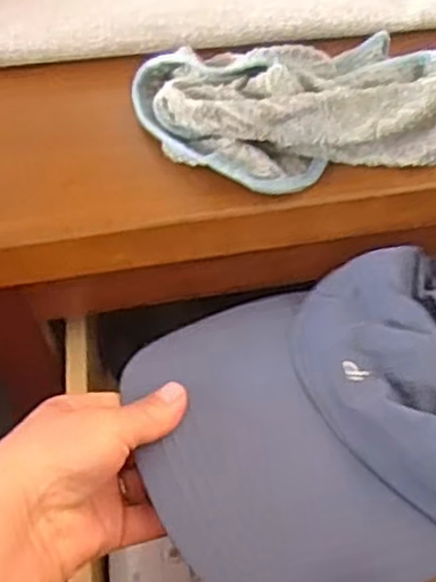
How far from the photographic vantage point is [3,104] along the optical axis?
0.46 metres

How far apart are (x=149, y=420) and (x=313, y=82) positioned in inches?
7.20

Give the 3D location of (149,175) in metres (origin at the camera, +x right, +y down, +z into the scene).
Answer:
(-0.035, -0.059, 0.409)

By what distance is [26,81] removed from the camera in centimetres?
46.7

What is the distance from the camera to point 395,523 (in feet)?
1.06

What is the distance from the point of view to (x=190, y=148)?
393 mm

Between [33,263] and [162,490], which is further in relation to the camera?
[33,263]

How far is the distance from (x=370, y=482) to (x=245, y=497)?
0.181 feet

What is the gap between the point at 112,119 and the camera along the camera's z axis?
1.444 ft

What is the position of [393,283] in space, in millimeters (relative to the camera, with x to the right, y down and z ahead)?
(87, -4, 379)

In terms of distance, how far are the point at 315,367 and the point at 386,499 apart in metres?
0.07

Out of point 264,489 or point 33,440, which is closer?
point 33,440

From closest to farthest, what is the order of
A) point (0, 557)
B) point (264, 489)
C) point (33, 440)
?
point (0, 557) < point (33, 440) < point (264, 489)

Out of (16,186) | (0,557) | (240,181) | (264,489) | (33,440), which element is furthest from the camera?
(16,186)

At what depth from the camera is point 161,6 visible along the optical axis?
0.46 m

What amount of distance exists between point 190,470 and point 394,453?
0.290 ft

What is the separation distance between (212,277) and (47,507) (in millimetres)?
178

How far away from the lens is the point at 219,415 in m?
0.34

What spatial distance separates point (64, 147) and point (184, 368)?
0.15m

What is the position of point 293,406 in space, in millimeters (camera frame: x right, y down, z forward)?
(34, 52, 342)

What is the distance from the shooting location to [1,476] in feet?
0.91

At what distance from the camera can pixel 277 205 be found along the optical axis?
0.38 meters

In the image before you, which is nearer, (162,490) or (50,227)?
(162,490)
